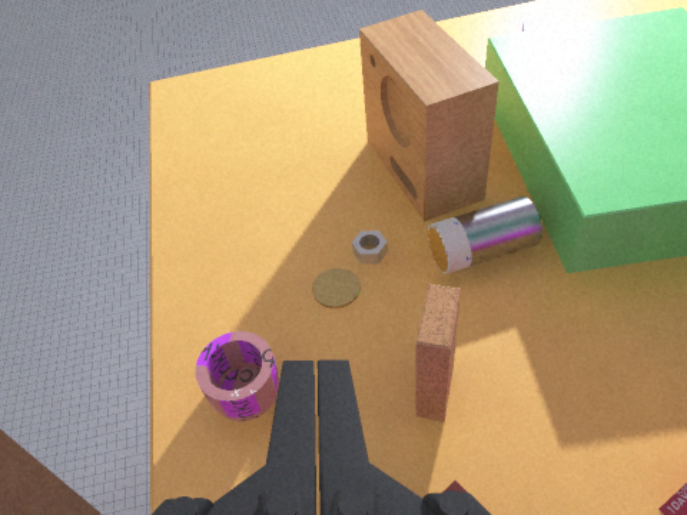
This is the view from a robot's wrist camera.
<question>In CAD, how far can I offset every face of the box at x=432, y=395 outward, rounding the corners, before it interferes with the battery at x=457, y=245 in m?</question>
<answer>0.05</answer>
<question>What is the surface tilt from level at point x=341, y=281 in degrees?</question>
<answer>0</answer>
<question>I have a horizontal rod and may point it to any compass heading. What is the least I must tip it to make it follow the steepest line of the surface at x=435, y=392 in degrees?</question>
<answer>90</answer>
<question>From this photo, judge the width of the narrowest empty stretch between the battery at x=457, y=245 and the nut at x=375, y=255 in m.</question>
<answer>0.02</answer>
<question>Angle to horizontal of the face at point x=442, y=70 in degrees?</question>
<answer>0</answer>
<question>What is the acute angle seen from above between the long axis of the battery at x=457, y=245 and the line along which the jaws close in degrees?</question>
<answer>16</answer>
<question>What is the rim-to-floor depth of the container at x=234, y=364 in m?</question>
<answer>0.02</answer>
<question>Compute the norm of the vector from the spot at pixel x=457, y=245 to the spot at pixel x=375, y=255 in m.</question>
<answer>0.04</answer>
